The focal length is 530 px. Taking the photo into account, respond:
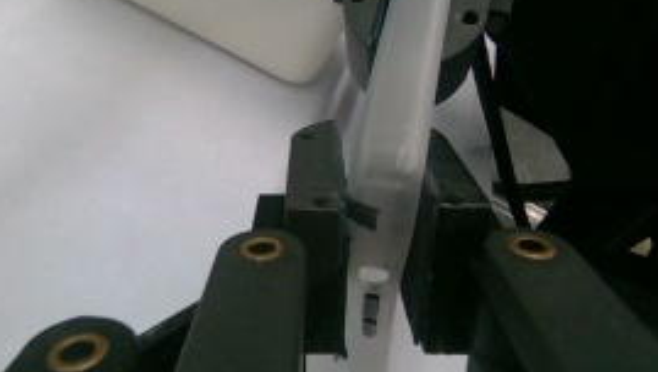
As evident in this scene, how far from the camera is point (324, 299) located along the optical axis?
0.273 feet

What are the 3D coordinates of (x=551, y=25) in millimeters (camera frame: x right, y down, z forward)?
(106, -76, 253)

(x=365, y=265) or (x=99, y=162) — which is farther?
(x=99, y=162)

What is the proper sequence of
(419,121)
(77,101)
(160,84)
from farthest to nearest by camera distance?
(160,84)
(77,101)
(419,121)

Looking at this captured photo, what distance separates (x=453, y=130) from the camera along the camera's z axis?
1.241 ft

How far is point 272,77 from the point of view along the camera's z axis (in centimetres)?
33.0

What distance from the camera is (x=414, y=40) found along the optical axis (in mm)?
94

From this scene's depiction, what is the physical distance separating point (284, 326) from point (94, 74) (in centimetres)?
25.3

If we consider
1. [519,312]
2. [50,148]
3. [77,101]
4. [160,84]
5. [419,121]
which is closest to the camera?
[519,312]

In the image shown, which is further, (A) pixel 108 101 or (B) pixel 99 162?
(A) pixel 108 101

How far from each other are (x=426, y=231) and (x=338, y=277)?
0.050 feet

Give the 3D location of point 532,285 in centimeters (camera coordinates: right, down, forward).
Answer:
(2.5, 1.2, 6.7)

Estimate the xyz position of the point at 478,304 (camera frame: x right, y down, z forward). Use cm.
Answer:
(2.2, 1.8, 8.1)

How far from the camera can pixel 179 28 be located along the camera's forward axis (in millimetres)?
319

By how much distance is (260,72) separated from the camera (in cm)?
32.7

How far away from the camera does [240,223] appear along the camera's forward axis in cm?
25.6

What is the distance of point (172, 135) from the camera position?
26.9 centimetres

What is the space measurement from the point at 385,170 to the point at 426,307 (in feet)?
0.073

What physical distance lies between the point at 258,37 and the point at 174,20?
0.054 meters

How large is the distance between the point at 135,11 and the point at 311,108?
0.400 ft

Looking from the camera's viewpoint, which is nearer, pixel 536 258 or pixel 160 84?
pixel 536 258

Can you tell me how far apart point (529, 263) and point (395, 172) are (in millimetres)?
24

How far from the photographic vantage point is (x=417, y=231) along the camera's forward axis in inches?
3.40
